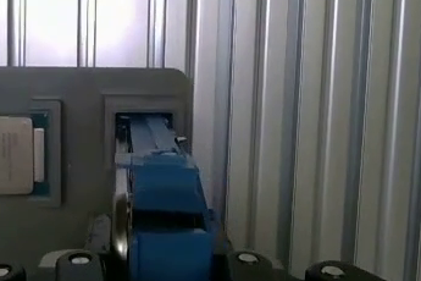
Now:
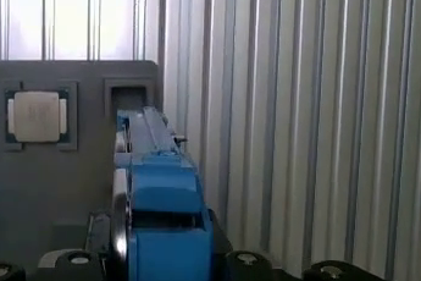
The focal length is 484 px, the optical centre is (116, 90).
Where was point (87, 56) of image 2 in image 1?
[76, 62]
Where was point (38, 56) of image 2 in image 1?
[2, 62]
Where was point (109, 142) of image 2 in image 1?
[109, 188]
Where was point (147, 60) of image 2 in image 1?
[167, 68]
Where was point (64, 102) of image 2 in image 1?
[40, 132]
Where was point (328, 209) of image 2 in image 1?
out of view
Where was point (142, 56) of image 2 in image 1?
[160, 61]
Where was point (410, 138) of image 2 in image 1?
out of view
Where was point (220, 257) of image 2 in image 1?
on the gripper
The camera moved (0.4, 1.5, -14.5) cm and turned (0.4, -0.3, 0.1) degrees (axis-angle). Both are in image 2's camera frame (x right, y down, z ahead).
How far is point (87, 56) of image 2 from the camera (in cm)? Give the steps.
In image 1: (76, 62)
Lens distortion: small
With the camera's turn undone = (76, 62) rotated by (-0.4, 0.3, -0.1) degrees = (79, 65)
Parallax in y = 65 − 56 = 9 px, too small to triangulate
Estimated depth ≈ 41.7 cm
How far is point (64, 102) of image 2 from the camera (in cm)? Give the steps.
In image 1: (40, 132)
Lens distortion: small
With the camera's turn undone = (40, 132) rotated by (-0.4, 0.3, -0.1) degrees = (43, 136)
Parallax in y = 136 − 102 = 34 px
Pixels from centre = 136 − 90 = 46 px
Depth = (focal length × move down − pixels from centre × move ahead) ÷ parallax = (484 × 1.5 − 46 × (-14.5)) ÷ 34 = (726 − (-667)) ÷ 34 = 1393 ÷ 34 = 41.0 cm
